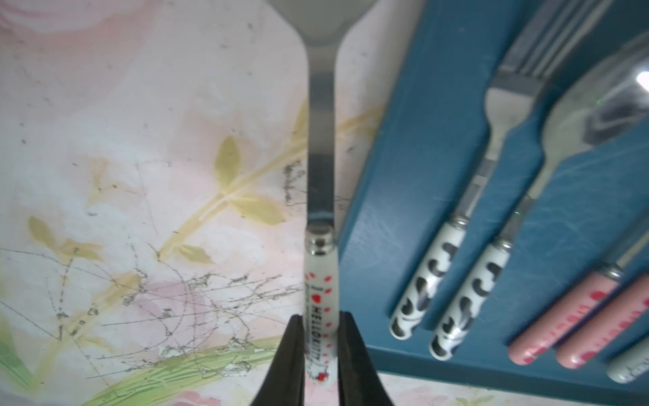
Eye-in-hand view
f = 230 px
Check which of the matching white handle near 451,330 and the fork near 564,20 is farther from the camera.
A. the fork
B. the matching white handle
B. the matching white handle
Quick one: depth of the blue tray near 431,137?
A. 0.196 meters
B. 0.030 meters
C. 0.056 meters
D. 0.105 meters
D. 0.105 meters
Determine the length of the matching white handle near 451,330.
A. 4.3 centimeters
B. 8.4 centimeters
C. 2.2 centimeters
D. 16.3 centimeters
B. 8.4 centimeters
